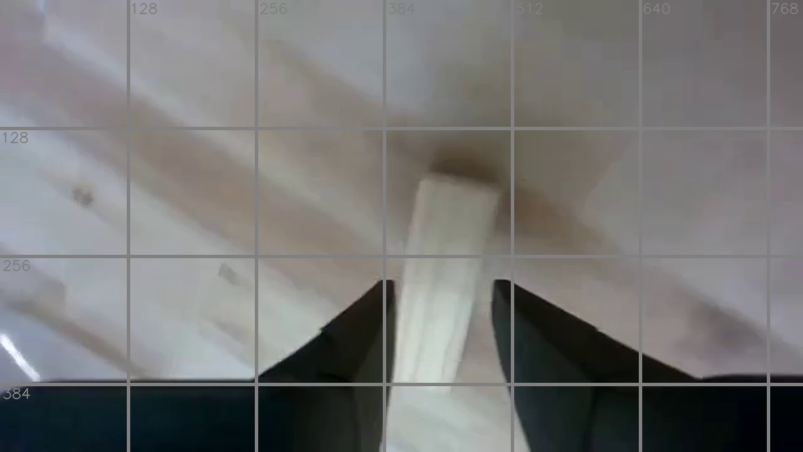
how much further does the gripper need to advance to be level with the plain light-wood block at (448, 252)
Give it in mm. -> about 22 millimeters
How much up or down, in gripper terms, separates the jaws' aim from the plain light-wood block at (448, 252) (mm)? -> up: 5 millimeters
